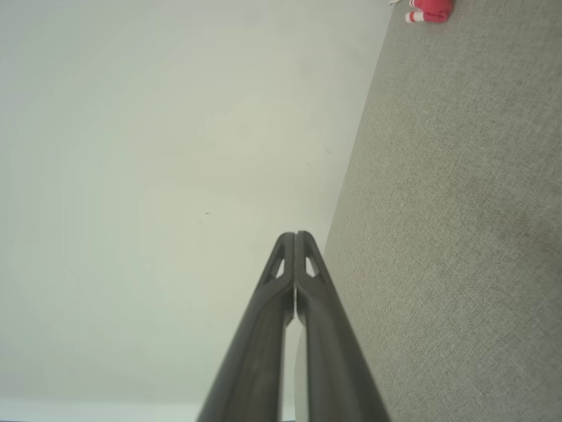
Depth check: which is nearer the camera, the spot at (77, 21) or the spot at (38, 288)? The spot at (77, 21).
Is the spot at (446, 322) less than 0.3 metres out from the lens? Yes.
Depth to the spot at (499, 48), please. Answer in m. About 0.177 metres.
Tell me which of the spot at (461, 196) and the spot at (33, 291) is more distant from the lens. The spot at (33, 291).
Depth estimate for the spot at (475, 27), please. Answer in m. About 0.202 metres.
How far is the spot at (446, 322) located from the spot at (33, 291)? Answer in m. About 0.801 metres.
